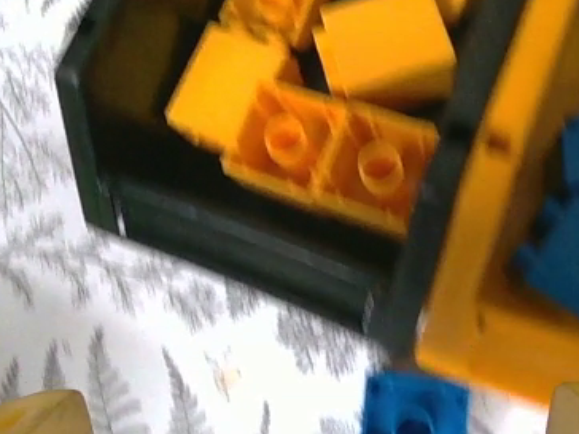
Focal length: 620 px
The estimated depth of point (360, 148) from the camera is 7.6 inches.
Relative to the camera, point (105, 145) sits at a depth of 7.8 inches.
Measured from the camera, point (42, 148) is 10.6 inches away.
The direct distance between point (322, 147) and point (105, 145) works out to 2.7 inches.
The camera is separated from point (465, 202) by 5.7 inches.
